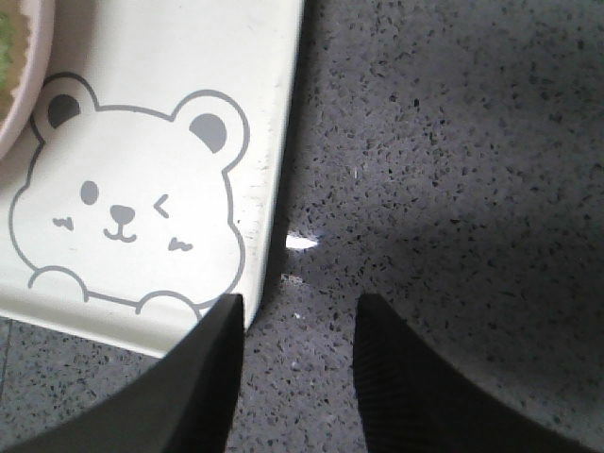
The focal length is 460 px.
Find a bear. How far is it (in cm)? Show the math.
Position in the image: (123, 205)
Edges: (119, 302), (142, 108)
Size in pixels = √((142 − 119)² + (302 − 108)²) = 195 px
Real size ≈ 8.6 cm
Depth = focal length × real size ÷ size in pixels = 460 × 8.6 ÷ 195 = 20.3 cm
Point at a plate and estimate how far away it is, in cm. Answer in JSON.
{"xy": [24, 94], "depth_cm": 18.2}
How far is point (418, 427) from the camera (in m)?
0.073
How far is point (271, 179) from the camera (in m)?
0.180
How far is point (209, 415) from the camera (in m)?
0.086
